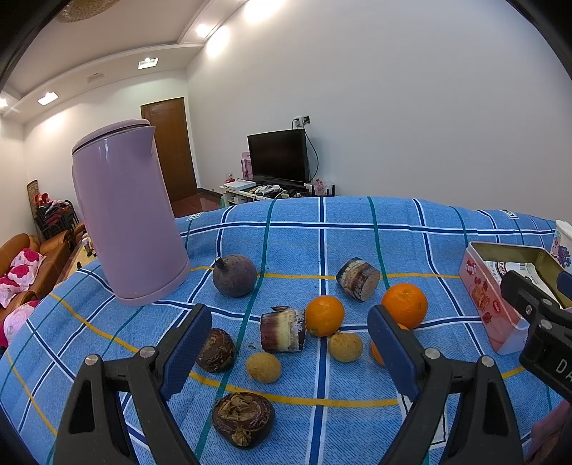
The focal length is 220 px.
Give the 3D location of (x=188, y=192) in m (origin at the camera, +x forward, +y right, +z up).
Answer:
(4.075, -2.027, 1.108)

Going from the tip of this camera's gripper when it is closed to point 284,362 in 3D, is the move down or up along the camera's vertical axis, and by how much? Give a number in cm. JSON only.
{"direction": "down", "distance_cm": 6.2}

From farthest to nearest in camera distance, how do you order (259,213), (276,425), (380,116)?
(380,116) → (259,213) → (276,425)

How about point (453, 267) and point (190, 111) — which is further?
point (190, 111)

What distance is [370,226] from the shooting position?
0.30 meters

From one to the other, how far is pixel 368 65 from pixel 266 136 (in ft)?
3.61

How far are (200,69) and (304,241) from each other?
400.4cm

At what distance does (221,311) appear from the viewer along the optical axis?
0.726ft

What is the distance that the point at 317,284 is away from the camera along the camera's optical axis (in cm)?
25.6

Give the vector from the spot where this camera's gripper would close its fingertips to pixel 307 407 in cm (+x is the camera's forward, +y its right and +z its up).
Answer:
(-0.3, 1.4, -8.1)

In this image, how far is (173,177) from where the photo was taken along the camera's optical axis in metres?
3.76

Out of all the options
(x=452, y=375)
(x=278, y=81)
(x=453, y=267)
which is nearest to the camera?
(x=452, y=375)

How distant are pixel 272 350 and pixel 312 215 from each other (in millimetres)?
208

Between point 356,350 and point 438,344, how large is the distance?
84mm

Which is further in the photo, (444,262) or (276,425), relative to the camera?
(444,262)

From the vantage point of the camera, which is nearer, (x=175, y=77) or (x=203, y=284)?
(x=203, y=284)

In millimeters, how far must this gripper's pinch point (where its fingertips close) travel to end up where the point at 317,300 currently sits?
70

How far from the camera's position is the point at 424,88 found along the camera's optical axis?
835 millimetres

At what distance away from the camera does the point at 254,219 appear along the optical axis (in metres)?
0.33

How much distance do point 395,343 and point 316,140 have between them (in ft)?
5.86

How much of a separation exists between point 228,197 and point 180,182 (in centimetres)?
220.9

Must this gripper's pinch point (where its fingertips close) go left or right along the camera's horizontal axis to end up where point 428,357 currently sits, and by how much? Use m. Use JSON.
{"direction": "right", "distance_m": 0.053}

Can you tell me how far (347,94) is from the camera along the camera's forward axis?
1234 millimetres

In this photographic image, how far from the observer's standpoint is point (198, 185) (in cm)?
413.7

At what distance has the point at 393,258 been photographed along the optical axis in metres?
0.27

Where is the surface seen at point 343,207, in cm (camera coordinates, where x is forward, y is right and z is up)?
(31.9, 8.2, 5.8)

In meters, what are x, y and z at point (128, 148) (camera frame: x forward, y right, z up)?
(0.178, -0.176, 0.109)
